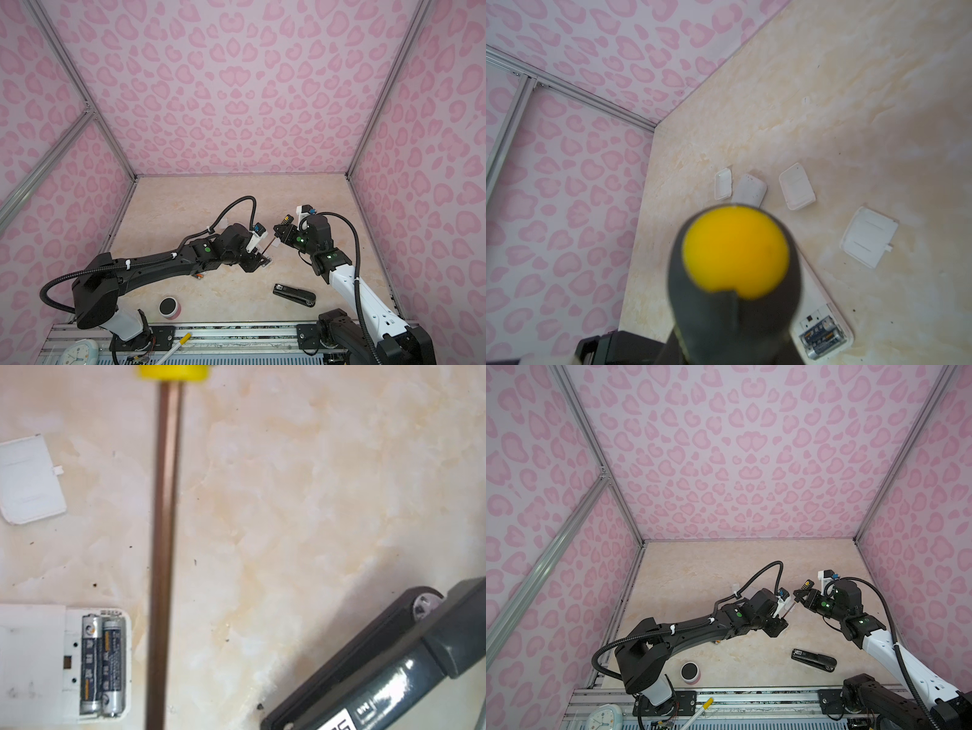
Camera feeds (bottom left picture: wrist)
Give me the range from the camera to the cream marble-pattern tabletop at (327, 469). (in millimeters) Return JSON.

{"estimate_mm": 309}

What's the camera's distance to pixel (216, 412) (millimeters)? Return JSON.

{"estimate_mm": 287}

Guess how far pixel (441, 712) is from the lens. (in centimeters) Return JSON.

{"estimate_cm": 28.6}

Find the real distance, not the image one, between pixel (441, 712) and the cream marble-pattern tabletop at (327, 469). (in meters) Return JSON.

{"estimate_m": 0.162}

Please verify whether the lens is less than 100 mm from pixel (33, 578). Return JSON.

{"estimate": false}

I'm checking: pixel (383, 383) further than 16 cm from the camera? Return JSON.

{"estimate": true}

